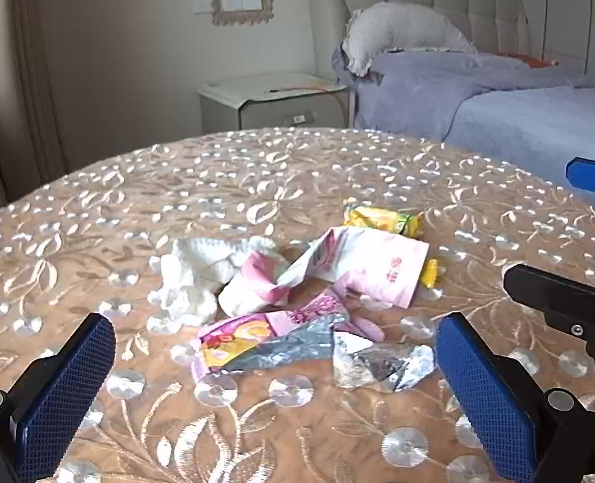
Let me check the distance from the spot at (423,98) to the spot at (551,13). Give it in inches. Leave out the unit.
108.8

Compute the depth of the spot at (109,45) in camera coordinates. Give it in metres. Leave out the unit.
1.156

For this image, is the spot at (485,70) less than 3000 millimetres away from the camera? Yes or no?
yes

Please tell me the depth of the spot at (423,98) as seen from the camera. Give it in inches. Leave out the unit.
45.4

